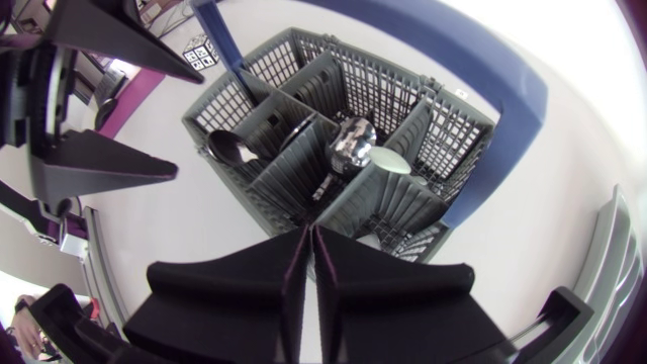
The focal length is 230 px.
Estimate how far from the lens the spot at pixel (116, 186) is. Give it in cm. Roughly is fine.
8 centimetres
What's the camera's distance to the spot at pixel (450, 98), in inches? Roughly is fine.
5 inches
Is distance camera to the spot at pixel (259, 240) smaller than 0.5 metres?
yes
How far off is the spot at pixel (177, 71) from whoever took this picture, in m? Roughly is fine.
0.07 metres
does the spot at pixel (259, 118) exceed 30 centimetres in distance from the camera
no
